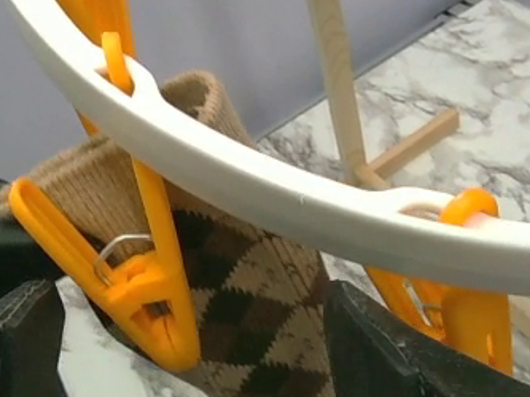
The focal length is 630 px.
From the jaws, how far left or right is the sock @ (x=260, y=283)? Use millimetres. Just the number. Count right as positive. +18
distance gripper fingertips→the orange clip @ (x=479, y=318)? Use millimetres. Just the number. 65
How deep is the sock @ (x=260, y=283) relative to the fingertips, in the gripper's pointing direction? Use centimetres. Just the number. 1.0
